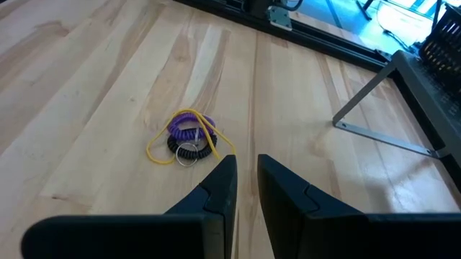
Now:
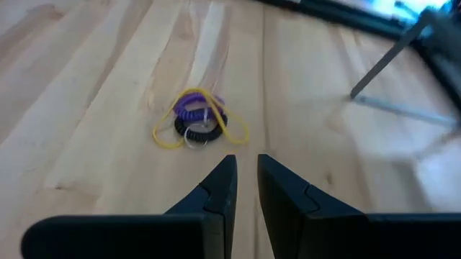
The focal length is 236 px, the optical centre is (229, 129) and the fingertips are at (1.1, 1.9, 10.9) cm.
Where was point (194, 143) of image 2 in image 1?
[185, 160]
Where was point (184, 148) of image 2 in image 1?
[175, 165]
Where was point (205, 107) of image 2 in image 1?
[197, 127]
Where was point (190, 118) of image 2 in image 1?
[182, 137]
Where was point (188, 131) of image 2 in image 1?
[179, 149]
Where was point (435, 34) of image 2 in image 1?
[404, 75]
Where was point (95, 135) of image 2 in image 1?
[92, 149]
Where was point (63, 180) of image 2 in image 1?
[59, 191]
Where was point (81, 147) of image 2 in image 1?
[77, 160]
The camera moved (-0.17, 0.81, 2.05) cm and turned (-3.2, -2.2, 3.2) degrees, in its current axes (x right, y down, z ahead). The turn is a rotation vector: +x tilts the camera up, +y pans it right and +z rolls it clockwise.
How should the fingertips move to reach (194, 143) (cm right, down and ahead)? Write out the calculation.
In image 1: (185, 160)
Lens distortion: small
With the camera's turn undone = (185, 160) rotated by (3.2, 2.2, -3.2) degrees = (196, 149)
Disparity in y = 149 - 143 = 6 px, too small to triangulate
Estimated depth: about 23.9 cm
Right of the camera = (x - centre x) * depth / focal length = (194 - 229) * 23.9 / 236 = -3.5 cm
Down from the camera = (y - centre y) * depth / focal length = (143 - 129) * 23.9 / 236 = 1.4 cm
From the fingertips = (right, down, depth) - fingertips = (-3.5, 1.4, 23.9) - (1.1, 1.9, 10.9) = (-4.6, -0.5, 13.0) cm
Between the fingers? no
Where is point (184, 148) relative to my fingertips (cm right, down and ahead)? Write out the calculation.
In image 1: (175, 165)
Lens distortion: small
With the camera's turn undone = (175, 165) rotated by (3.2, 2.2, -3.2) degrees = (186, 154)
Disparity in y = 154 - 148 = 6 px, too small to triangulate
Estimated depth: about 23.2 cm
Right of the camera = (x - centre x) * depth / focal length = (184 - 229) * 23.2 / 236 = -4.4 cm
Down from the camera = (y - centre y) * depth / focal length = (148 - 129) * 23.2 / 236 = 1.9 cm
From the fingertips = (right, down, depth) - fingertips = (-4.4, 1.9, 23.2) - (1.1, 1.9, 10.9) = (-5.5, 0.0, 12.3) cm
Between the fingers? no
